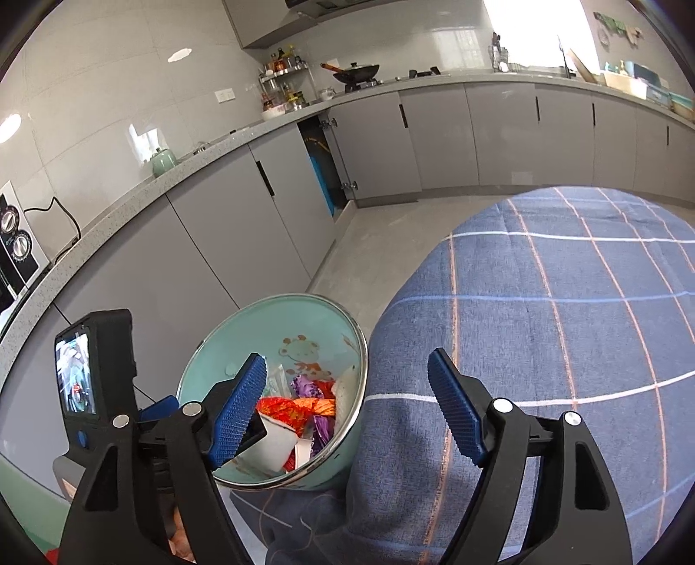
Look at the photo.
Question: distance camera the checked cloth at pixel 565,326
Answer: About 15.6 cm

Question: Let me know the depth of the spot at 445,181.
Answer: About 150.2 cm

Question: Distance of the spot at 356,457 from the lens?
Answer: About 14.1 cm

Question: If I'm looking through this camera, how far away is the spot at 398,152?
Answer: About 146.2 cm

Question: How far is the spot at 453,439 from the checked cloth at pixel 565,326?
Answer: About 12.8 cm

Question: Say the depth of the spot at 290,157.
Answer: About 105.2 cm

